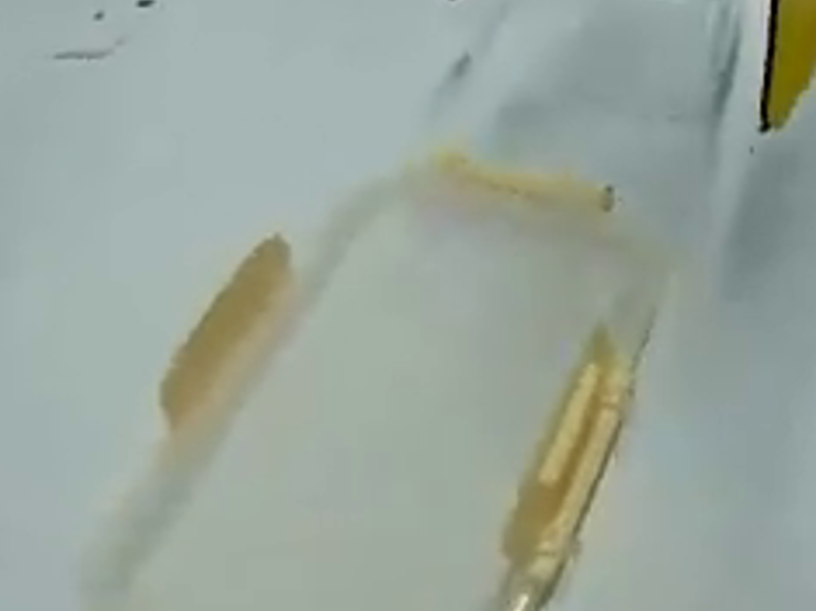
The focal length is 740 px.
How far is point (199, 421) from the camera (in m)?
0.214
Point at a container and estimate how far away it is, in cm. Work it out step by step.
Pixel: (331, 567)
Edge pixels: (164, 398), (567, 561)
Size in pixels = √((567 − 164)² + (561 − 398)²) = 435 px
Real size ≈ 10.9 cm
Distance from the camera = focal length × real size ÷ size in pixels = 740 × 10.9 ÷ 435 = 18.5 cm
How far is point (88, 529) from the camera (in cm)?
20.4
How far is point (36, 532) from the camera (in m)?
0.208
